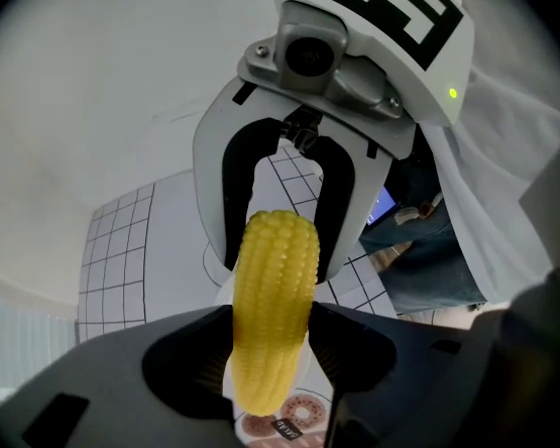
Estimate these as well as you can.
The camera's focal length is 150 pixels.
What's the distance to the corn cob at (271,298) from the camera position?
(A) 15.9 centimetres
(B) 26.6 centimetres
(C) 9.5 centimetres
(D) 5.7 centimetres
D
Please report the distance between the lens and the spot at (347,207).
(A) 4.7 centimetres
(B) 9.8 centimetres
B
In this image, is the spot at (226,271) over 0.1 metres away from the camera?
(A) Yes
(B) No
A
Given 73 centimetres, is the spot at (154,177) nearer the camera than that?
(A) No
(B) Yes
B
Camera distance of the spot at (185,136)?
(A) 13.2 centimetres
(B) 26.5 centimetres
B
